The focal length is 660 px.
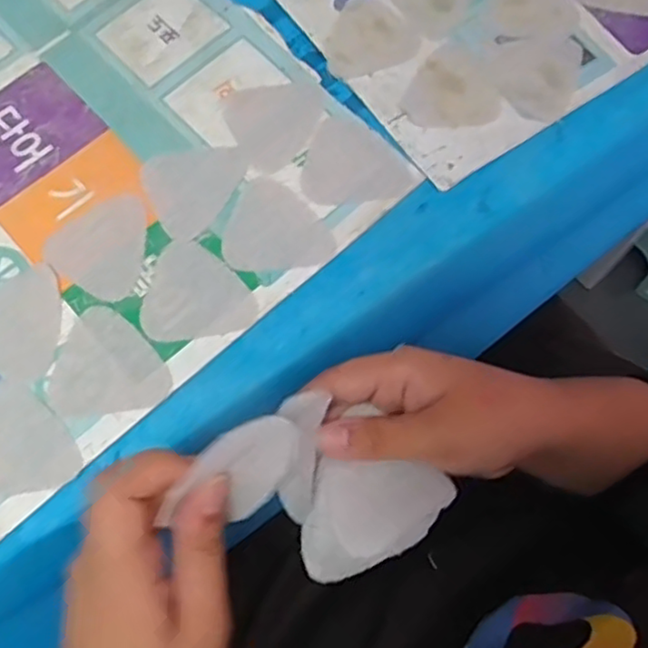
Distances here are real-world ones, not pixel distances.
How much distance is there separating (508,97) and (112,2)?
10.42 inches

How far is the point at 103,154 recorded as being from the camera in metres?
0.395

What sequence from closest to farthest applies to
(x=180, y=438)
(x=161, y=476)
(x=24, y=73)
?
(x=161, y=476), (x=180, y=438), (x=24, y=73)

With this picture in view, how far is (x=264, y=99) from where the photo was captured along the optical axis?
0.408m

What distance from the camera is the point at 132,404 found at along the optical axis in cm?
33.6

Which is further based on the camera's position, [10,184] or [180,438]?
[10,184]

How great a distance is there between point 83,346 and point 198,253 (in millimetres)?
79

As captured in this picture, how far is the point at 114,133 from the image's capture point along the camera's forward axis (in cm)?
40.0

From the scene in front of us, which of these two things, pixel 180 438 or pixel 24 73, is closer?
pixel 180 438

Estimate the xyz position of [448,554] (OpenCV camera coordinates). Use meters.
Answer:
(0.072, 0.133, 0.381)

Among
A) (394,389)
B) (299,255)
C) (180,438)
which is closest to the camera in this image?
(394,389)

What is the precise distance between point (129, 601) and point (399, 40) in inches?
13.98

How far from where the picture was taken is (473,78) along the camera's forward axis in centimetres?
40.6

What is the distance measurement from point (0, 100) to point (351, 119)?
22.0 cm

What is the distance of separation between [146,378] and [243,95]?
18.8 cm

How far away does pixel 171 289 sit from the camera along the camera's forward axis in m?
0.363

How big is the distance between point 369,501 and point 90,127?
281 millimetres

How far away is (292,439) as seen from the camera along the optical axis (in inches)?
10.36

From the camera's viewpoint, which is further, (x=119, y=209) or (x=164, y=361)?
(x=119, y=209)

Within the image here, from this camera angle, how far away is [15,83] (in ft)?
1.365

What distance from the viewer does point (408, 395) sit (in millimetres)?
300

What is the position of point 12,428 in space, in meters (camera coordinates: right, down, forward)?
(-0.159, 0.053, 0.335)

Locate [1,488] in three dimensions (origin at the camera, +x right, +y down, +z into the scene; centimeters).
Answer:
(-15.9, 8.1, 32.4)
